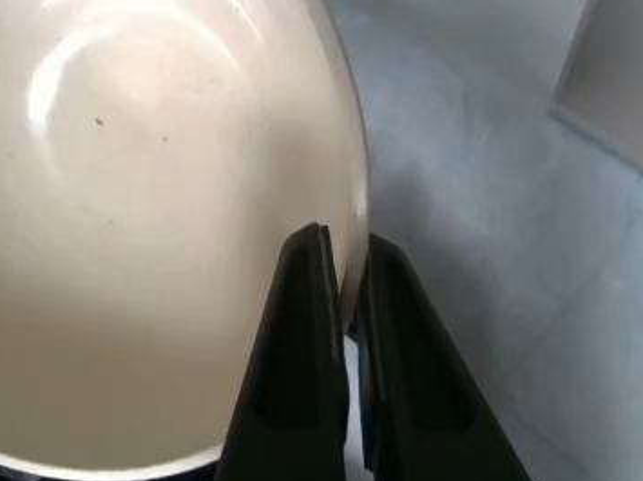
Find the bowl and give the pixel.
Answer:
(47, 196)

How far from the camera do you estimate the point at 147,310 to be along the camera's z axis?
0.19 meters

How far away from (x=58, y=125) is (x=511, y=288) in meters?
0.54

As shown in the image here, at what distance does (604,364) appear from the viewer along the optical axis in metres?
0.61

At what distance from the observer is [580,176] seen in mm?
616

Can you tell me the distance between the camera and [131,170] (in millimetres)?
194

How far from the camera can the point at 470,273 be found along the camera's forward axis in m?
0.65

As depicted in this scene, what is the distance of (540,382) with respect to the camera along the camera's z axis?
2.069 ft

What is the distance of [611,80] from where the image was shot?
512mm

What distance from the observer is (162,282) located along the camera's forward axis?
18.9 centimetres

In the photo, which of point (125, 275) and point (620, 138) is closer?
point (125, 275)

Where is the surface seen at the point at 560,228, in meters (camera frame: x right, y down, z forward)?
(0.247, -0.012, 0.623)

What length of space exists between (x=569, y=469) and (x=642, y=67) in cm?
40.2

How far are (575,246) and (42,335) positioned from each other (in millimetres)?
557

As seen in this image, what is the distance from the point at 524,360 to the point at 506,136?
240 mm

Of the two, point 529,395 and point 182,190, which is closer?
point 182,190

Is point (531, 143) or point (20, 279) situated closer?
point (20, 279)

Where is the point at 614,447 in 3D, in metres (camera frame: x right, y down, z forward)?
(0.301, 0.213, 0.607)
